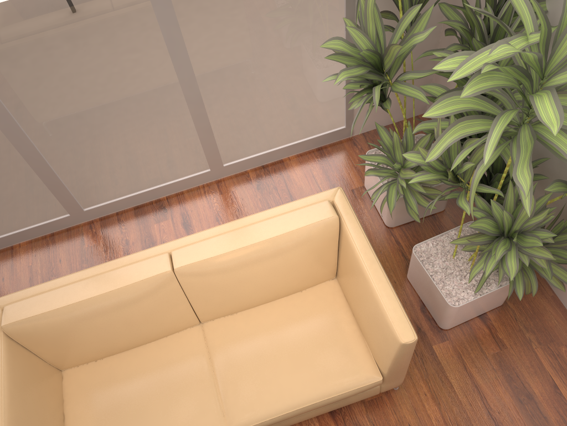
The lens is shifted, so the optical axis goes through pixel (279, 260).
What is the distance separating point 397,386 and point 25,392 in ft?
5.96

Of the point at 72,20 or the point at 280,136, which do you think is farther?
the point at 280,136

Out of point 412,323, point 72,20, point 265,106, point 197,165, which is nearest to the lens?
point 72,20

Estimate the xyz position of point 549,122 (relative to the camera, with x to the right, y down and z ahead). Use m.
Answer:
(0.65, -0.33, 1.18)

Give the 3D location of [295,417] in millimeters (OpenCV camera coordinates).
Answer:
(77, 760, 2372)

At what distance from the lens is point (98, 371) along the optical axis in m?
2.47

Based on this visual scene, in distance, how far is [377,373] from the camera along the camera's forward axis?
7.56 feet

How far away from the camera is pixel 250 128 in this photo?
3259mm

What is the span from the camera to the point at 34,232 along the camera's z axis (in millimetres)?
3421

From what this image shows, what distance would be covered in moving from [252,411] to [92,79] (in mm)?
1933

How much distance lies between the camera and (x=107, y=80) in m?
2.67

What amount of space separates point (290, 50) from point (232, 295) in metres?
1.51

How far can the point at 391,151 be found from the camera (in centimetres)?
260

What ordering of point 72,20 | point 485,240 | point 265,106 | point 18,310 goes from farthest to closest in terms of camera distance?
point 265,106 → point 72,20 → point 18,310 → point 485,240

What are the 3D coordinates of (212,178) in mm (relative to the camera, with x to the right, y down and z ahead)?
(-487, -592, 3523)

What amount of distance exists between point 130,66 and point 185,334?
1470 millimetres

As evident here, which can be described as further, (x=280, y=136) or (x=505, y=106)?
(x=280, y=136)

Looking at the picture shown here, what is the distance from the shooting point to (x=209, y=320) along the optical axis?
2.54 metres

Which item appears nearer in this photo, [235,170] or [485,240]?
[485,240]

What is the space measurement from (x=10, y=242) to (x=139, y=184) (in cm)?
101

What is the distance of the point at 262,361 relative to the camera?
238 centimetres

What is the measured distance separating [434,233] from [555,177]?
31.2 inches

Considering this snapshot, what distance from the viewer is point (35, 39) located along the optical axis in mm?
2380
